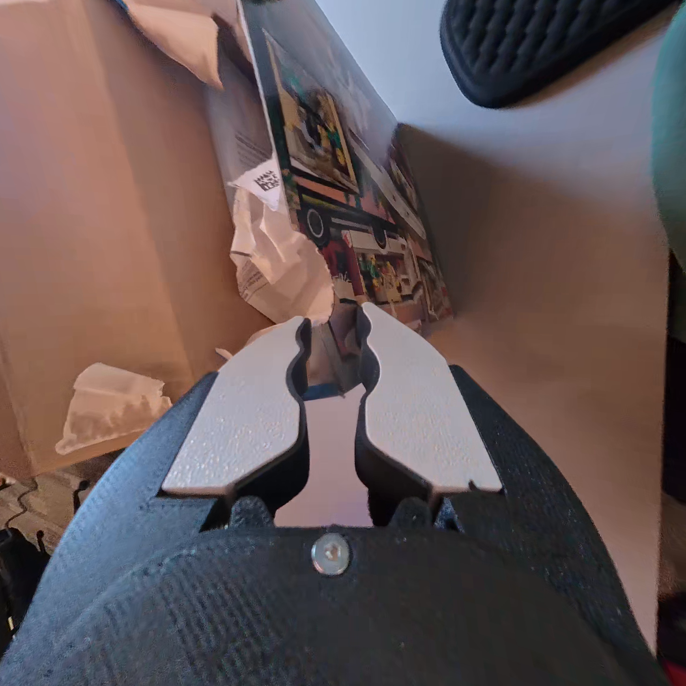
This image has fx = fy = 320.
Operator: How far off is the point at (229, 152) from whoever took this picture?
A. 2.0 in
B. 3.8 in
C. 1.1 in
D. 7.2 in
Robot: D
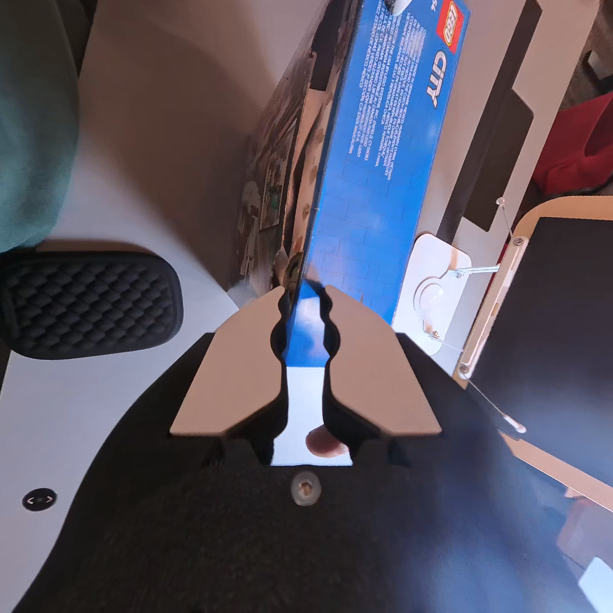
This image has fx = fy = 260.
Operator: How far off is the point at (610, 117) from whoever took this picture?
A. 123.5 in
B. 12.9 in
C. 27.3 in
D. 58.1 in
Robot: D
